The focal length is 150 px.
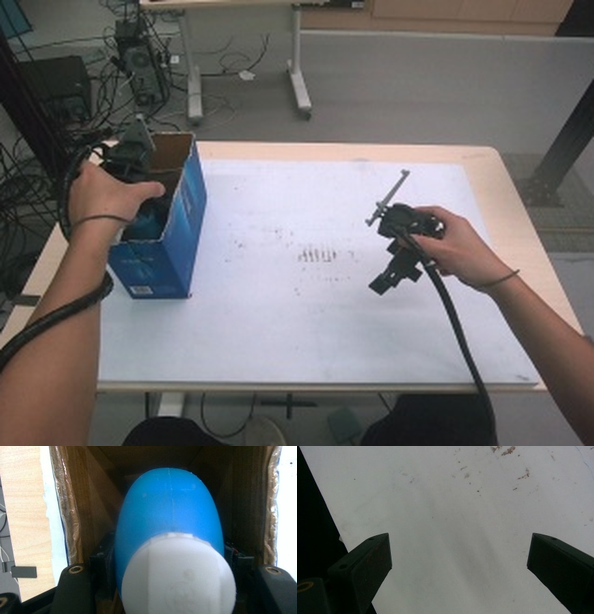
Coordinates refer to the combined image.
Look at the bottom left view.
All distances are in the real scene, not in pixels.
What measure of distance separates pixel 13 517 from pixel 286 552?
455 mm

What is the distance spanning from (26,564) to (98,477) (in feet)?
0.90

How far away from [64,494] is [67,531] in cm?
1.8

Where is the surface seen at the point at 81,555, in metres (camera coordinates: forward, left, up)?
(0.069, 0.030, -0.012)

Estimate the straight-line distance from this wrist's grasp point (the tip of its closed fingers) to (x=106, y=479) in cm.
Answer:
6.2

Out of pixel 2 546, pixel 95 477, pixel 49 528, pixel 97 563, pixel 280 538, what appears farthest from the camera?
pixel 2 546

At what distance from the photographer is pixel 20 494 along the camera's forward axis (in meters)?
0.26

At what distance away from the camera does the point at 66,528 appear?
0.08 metres

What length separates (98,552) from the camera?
0.07 m

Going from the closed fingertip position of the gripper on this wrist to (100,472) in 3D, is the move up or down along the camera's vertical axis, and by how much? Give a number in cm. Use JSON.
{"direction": "up", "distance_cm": 4.5}

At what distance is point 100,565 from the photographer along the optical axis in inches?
2.70

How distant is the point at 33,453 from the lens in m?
0.25

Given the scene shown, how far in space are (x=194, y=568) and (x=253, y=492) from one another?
0.182 feet

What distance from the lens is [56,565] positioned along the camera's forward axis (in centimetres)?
26.5

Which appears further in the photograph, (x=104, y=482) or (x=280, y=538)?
(x=280, y=538)

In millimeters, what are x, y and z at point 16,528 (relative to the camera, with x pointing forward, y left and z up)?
(265, 231, 4)

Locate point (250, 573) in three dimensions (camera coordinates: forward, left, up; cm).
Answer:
(6.9, -4.7, -2.0)

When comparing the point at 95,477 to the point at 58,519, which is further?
the point at 58,519

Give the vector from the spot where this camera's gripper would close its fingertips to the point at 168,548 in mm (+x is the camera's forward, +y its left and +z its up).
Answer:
(-56, 2, 1)

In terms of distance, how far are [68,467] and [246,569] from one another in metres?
0.10

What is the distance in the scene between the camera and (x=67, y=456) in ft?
0.24

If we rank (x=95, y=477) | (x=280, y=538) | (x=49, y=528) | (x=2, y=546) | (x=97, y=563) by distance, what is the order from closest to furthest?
(x=97, y=563) < (x=95, y=477) < (x=280, y=538) < (x=49, y=528) < (x=2, y=546)

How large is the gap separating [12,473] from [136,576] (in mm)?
318

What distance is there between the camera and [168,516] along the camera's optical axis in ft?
0.21

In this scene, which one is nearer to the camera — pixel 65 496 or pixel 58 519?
pixel 65 496

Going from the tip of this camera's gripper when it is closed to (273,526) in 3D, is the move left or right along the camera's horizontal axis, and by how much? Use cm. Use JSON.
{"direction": "right", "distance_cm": 4.8}

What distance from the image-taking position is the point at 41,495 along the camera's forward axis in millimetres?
254
